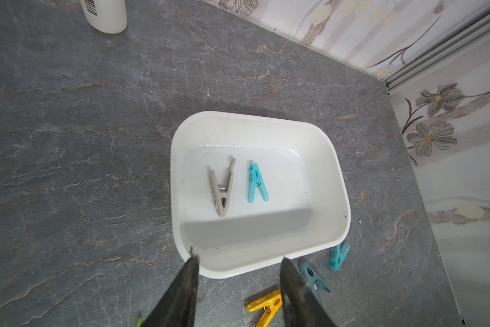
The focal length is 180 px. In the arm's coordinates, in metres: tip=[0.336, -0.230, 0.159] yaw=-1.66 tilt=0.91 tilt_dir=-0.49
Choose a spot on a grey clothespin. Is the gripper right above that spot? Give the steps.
Grey clothespin: at (223, 191)
Where the gripper would land: (183, 246)
Offset right in the image ~ 0.044 m
Offset up in the image ~ 0.063 m
Image right, in the arm's axes = (cos(yaw), sin(yaw)) = (cos(-1.66), sin(-1.66)) = (-0.089, -0.996)
Image up, in the arm's axes = (-sin(yaw), cos(yaw)) = (0.996, -0.089)
Move = offset right * image right + offset up * image up = 0.044 * (-0.089, -0.996) + 0.063 * (0.996, -0.089) = (0.059, -0.049) m
Target = tip + move = (0.336, -0.230) + (0.059, -0.049) = (0.395, -0.279) m
Distance to move = sqrt(0.059**2 + (-0.049)**2) = 0.077 m
Lined up (within 0.02 m)? 0.077 >= 0.02, so no
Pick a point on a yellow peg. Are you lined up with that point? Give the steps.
Yellow peg: at (266, 307)
Where the gripper would land: (183, 246)
Offset right in the image ~ 0.110 m
Offset up in the image ~ -0.071 m
Image right, in the arm's axes = (cos(yaw), sin(yaw)) = (cos(-1.66), sin(-1.66)) = (-0.089, -0.996)
Image up, in the arm's axes = (-sin(yaw), cos(yaw)) = (0.996, -0.089)
Move = offset right * image right + offset up * image up = 0.110 * (-0.089, -0.996) + (-0.071) * (0.996, -0.089) = (-0.081, -0.103) m
Target = tip + move = (0.336, -0.230) + (-0.081, -0.103) = (0.255, -0.333) m
Distance to move = sqrt((-0.081)**2 + (-0.103)**2) = 0.131 m
Lined up (within 0.02 m)? 0.131 >= 0.02, so no
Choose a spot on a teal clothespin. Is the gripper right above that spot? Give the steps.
Teal clothespin: at (257, 184)
Where the gripper would land: (183, 246)
Offset right in the image ~ 0.097 m
Offset up in the image ~ 0.078 m
Image right, in the arm's axes = (cos(yaw), sin(yaw)) = (cos(-1.66), sin(-1.66)) = (-0.089, -0.996)
Image up, in the arm's axes = (-sin(yaw), cos(yaw)) = (0.996, -0.089)
Move = offset right * image right + offset up * image up = 0.097 * (-0.089, -0.996) + 0.078 * (0.996, -0.089) = (0.069, -0.104) m
Target = tip + move = (0.336, -0.230) + (0.069, -0.104) = (0.405, -0.334) m
Distance to move = sqrt(0.069**2 + (-0.104)**2) = 0.125 m
Lined up (within 0.02 m)? 0.125 >= 0.02, so no
